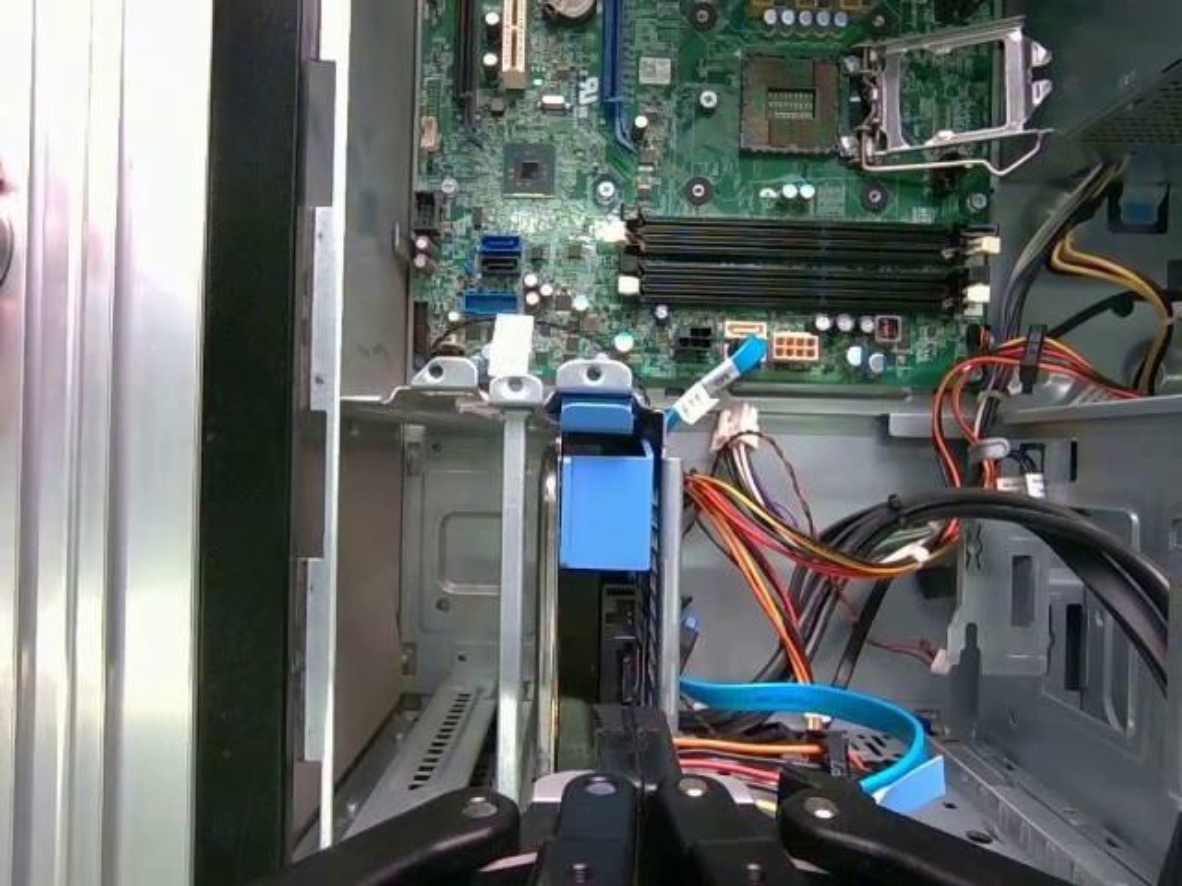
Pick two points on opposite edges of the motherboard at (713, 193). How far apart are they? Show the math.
Physical size: about 24.4 cm
Edges: (416, 193), (990, 193)
Size in pixels = 990 - 416 = 574 px
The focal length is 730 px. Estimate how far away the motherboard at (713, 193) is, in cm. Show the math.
Depth = focal length * physical size / size in pixels = 730 * 24.4 / 574 = 31.0 cm
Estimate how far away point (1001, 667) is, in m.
0.268
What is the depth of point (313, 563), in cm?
15.9
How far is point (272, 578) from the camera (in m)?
0.153
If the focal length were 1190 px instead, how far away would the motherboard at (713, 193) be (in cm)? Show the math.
Depth = focal length * physical size / size in pixels = 1190 * 24.4 / 574 = 50.6 cm
